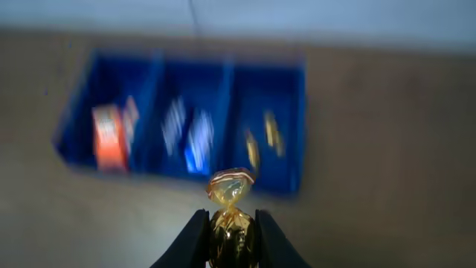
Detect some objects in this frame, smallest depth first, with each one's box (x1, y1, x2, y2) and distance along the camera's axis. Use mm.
orange packet: [92, 105, 127, 171]; 324 mm
blue and white packet: [184, 111, 214, 175]; 342 mm
blue and white packet: [161, 98, 187, 156]; 350 mm
blue compartment tray: [54, 53, 305, 194]; 369 mm

